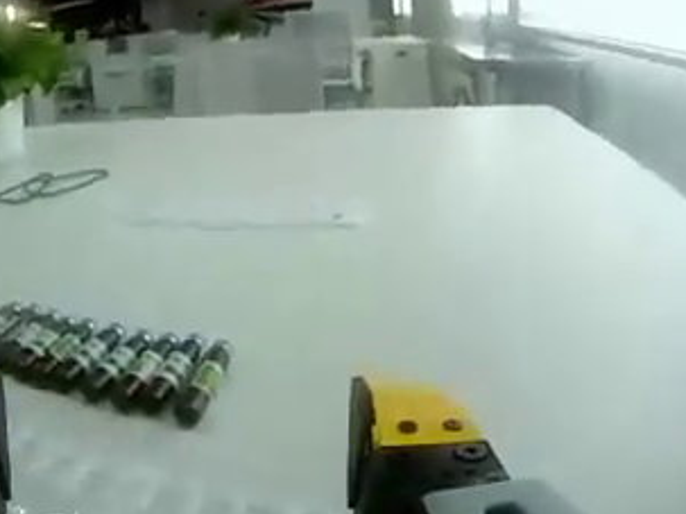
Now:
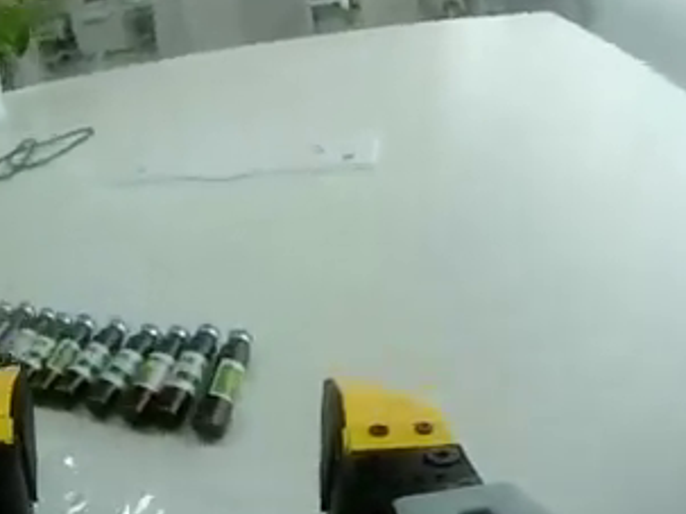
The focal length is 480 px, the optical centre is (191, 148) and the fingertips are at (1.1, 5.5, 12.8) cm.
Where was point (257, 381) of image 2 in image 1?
[234, 384]
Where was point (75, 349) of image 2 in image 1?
[77, 344]
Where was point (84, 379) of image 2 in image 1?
[83, 367]
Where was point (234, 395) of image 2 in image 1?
[212, 390]
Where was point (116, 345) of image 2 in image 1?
[114, 343]
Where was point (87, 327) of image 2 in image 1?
[89, 327]
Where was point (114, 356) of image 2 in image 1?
[111, 351]
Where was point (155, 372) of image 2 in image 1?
[146, 366]
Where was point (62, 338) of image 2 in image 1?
[65, 333]
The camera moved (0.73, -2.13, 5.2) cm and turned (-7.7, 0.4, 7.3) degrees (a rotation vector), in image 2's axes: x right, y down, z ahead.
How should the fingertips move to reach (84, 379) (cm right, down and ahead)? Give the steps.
Same point in image 1: (83, 367)
Lens distortion: noticeable, but triangulation still works here
With the camera's turn undone = (83, 367) rotated by (7.7, -0.4, -7.3) degrees = (108, 305)
Shift in y = 305 − 379 = -74 px
Pixels from centre = 305 − 148 = 157 px
Depth = (focal length × move down − pixels from centre × move ahead) ÷ shift = (480 × (-2.13) − 157 × 5.2) ÷ (-74) = (-1022.4 − 816.4) ÷ (-74) = -1838.8 ÷ (-74) = 24.8 cm
Right of the camera ≈ -6.2 cm
Down from the camera ≈ 13.2 cm
Offset = (right, down, depth) − fingertips = (-6.2, 13.2, 24.8) − (1.1, 5.5, 12.8) = (-7.3, 7.7, 12.0) cm
Would the fingertips close on that exact spot? no
